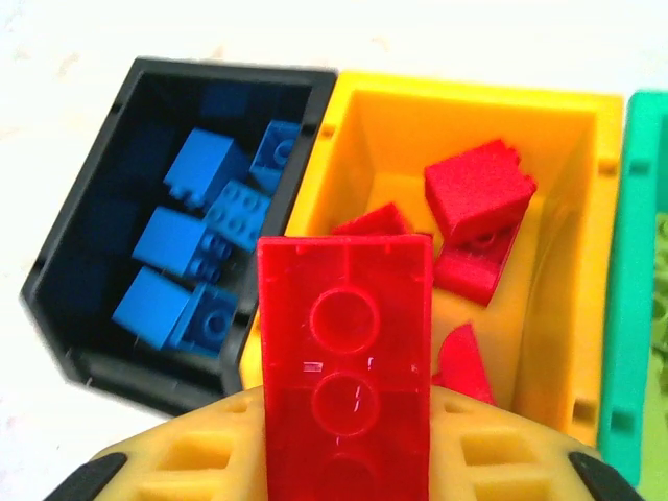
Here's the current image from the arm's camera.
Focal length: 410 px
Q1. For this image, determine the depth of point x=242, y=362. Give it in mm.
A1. ~157 mm

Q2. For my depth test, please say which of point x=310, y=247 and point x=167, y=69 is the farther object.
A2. point x=167, y=69

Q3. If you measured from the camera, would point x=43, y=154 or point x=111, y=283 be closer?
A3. point x=111, y=283

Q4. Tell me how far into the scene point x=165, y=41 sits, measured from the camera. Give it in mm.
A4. ~344 mm

